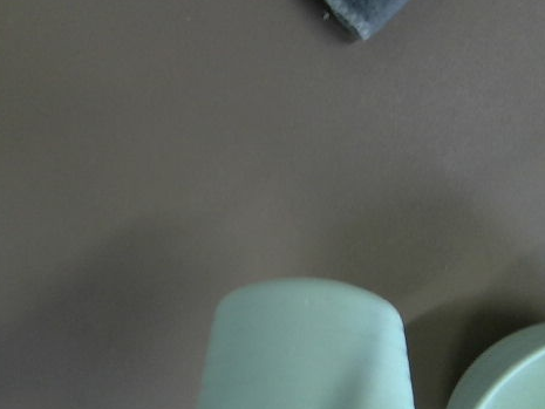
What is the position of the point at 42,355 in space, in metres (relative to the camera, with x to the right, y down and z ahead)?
(-0.114, 0.075, 0.268)

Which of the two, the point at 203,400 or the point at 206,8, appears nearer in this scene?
the point at 203,400

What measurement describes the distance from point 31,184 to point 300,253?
0.444 ft

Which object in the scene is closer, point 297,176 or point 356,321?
point 356,321

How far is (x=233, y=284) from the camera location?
0.272 metres

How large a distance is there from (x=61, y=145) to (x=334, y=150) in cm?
13.2

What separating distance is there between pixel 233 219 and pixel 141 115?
0.068 m

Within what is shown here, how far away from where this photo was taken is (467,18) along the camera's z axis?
0.263m

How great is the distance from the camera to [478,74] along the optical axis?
10.54 inches

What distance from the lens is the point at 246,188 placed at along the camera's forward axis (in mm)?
266

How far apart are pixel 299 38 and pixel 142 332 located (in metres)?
0.164

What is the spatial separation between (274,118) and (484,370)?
15.1 centimetres

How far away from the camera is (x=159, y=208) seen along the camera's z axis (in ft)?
0.863

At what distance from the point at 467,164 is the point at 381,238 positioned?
0.184 ft

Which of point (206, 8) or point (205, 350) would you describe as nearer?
point (206, 8)

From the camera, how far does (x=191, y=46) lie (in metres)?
0.253

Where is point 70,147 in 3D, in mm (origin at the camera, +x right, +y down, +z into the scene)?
(-96, -27, 255)

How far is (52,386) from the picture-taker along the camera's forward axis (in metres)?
0.271

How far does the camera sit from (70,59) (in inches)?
9.81

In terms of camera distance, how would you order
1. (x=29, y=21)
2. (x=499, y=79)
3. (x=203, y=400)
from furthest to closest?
(x=499, y=79), (x=29, y=21), (x=203, y=400)

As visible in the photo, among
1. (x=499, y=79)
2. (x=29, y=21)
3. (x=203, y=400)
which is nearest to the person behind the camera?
(x=203, y=400)

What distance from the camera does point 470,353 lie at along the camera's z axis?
0.946ft

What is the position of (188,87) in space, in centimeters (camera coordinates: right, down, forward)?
(-4.0, -5.6, 25.6)
